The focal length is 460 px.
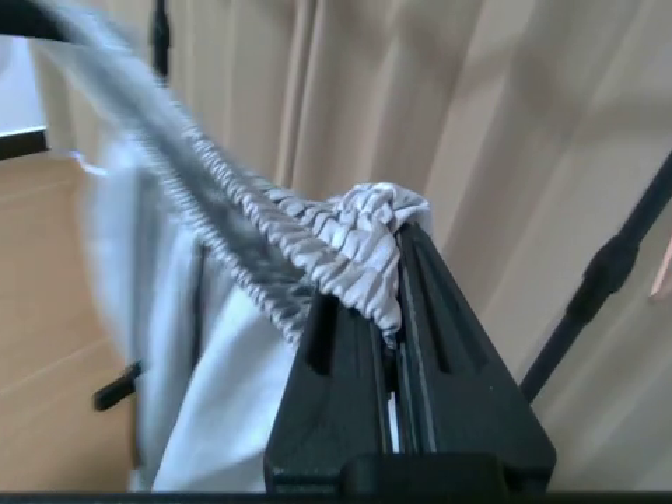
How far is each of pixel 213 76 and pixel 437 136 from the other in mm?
517

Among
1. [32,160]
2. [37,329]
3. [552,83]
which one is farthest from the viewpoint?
[32,160]

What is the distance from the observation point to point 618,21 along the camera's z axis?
55.9 centimetres

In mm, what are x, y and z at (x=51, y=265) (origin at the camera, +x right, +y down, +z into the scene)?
(-832, 39, 1341)

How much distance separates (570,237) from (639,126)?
190 millimetres

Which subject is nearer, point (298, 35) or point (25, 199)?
point (298, 35)

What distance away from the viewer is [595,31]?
57.7 centimetres

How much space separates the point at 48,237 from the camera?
4.695ft

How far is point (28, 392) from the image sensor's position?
3.475 feet

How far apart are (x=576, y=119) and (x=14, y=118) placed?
203.1 centimetres

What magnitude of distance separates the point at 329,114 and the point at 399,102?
5.61 inches

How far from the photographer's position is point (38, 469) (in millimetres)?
931

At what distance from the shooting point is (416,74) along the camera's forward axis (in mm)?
731

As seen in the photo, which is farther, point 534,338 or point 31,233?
point 31,233

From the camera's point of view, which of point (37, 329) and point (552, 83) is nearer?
point (552, 83)

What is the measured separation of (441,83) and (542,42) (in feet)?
0.499

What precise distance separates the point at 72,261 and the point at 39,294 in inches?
5.46

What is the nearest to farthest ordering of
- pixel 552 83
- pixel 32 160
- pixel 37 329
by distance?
1. pixel 552 83
2. pixel 37 329
3. pixel 32 160

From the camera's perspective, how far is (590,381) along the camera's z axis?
832 mm

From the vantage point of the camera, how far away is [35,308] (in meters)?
1.232

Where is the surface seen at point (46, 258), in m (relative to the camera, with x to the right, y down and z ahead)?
(-0.858, 0.019, 1.364)

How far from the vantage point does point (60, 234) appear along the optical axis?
1442 millimetres

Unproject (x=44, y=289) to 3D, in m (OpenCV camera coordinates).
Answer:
(-0.812, 0.104, 1.277)
